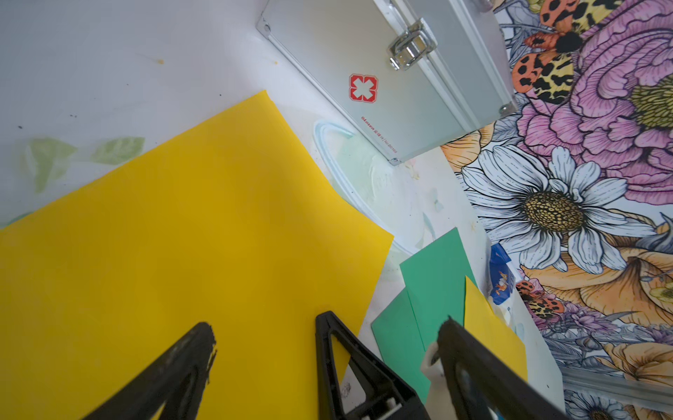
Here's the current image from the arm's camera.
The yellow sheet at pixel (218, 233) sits 12 centimeters from the gripper's fingertips.
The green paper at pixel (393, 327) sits 22 centimeters from the gripper's fingertips.
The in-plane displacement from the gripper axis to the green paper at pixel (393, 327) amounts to 8 centimeters to the right and 16 centimeters down.
